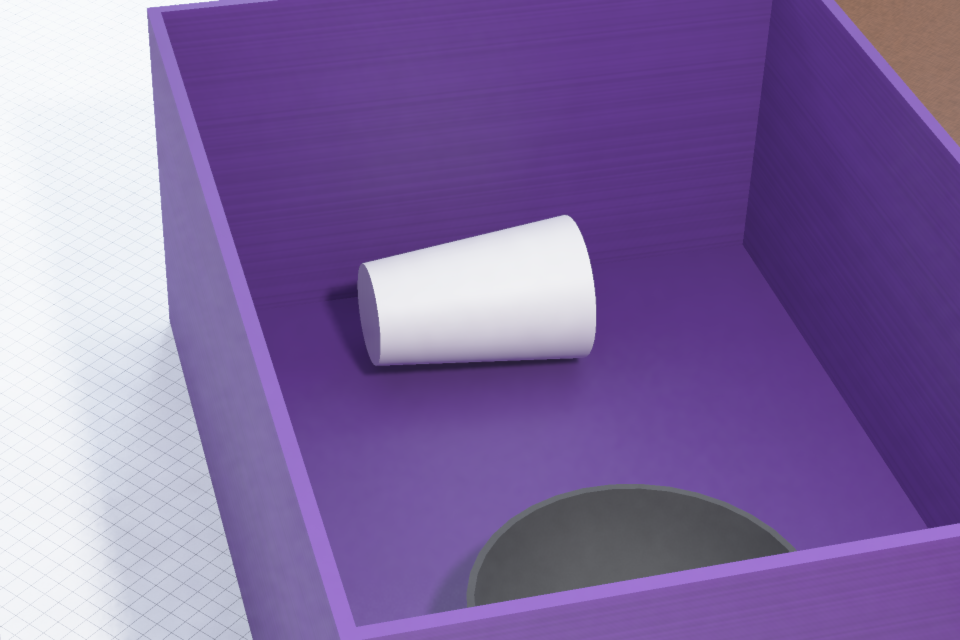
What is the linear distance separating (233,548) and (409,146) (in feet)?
0.735

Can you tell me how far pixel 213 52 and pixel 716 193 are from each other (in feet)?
0.895

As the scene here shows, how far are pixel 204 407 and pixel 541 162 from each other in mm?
216

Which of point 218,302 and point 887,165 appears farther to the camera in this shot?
point 887,165

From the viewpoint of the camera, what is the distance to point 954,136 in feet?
7.746

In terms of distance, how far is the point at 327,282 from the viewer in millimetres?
1033

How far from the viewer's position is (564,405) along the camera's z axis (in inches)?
38.52

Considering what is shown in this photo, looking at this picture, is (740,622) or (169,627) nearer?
(740,622)

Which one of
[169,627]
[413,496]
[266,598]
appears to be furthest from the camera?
[413,496]

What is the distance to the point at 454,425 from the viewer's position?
3.164 feet

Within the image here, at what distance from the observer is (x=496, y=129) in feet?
3.304

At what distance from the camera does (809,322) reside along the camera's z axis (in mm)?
1016

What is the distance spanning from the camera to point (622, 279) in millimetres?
1061

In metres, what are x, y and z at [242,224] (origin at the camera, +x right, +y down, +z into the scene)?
(-0.112, -0.045, 1.000)

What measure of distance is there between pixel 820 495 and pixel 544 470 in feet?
0.400

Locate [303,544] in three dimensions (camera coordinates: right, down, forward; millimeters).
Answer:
(-56, 71, 669)

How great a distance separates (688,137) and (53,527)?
0.361 meters

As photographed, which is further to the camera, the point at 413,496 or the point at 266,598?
the point at 413,496

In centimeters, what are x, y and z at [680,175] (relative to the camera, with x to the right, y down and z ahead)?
(10.0, -7.2, 105.2)

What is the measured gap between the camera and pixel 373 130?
989mm

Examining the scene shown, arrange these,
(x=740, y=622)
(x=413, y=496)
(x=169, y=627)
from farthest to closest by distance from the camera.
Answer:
(x=413, y=496) > (x=169, y=627) > (x=740, y=622)

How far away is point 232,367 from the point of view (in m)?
0.794

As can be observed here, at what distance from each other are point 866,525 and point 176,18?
0.373 m
